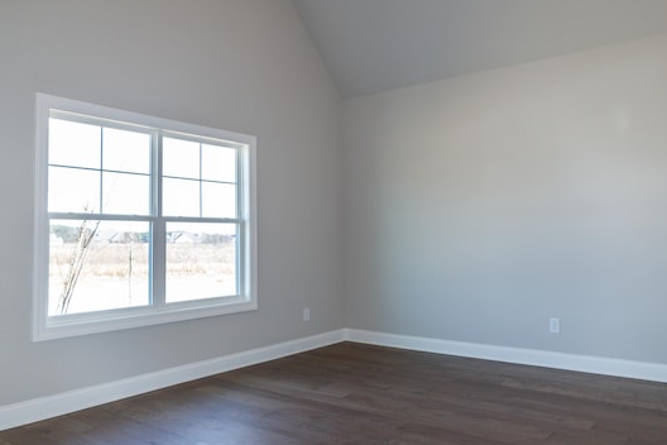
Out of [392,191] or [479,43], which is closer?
[479,43]

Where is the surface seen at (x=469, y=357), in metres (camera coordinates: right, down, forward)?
(1.29, 1.28, 4.81)

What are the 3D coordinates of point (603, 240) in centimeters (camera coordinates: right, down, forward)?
(224, 15, 414)

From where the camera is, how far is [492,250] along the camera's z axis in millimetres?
4727

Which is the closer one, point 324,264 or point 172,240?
point 172,240

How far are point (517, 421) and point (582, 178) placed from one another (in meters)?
2.20

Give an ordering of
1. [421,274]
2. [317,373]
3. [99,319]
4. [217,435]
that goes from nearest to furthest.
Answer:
[217,435] → [99,319] → [317,373] → [421,274]

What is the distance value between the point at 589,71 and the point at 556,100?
34 centimetres

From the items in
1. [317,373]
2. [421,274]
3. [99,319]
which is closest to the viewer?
[99,319]

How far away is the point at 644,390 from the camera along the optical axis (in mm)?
3659

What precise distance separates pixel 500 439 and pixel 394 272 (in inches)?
106

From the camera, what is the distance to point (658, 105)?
3.90 m

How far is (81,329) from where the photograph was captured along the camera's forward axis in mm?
3533

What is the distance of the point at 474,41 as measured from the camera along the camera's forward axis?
4.59 metres

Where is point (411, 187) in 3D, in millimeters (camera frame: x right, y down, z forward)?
(816, -365, 5322)

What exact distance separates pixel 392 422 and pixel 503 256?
2147 mm

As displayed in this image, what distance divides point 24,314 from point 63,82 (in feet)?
4.95

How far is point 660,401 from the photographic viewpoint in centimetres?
340

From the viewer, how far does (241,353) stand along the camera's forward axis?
4.63 m

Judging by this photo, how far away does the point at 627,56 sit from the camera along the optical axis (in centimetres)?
402

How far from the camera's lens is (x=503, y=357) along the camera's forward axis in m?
4.63

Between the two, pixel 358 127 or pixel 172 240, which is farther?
pixel 358 127

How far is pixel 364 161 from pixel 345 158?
0.27 m
